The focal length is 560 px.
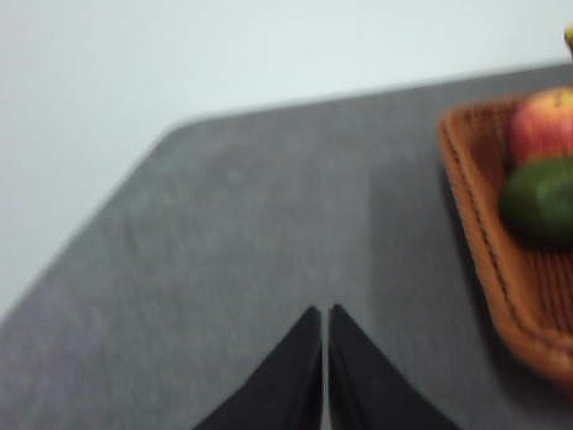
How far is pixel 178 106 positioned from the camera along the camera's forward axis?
0.746 metres

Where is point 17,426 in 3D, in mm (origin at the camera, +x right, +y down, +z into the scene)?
(-145, 115, 320)

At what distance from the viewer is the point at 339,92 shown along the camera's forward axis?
717 mm

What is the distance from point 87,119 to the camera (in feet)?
2.509

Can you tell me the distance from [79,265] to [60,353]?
107 mm

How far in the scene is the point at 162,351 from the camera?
1.145 feet

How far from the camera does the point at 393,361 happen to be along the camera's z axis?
300 millimetres

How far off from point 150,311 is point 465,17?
20.15 inches

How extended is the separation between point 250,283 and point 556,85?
439 millimetres

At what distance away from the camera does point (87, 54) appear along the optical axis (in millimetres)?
723

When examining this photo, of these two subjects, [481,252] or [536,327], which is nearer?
[536,327]

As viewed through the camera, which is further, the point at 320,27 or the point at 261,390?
the point at 320,27

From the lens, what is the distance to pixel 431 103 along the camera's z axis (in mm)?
635

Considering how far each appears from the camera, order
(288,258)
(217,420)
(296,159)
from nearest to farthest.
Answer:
1. (217,420)
2. (288,258)
3. (296,159)

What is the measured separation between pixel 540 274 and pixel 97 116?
0.621 metres

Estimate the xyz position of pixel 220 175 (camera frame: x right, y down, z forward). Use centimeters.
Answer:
(-6.7, -4.1, 57.3)

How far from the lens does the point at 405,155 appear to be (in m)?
0.523
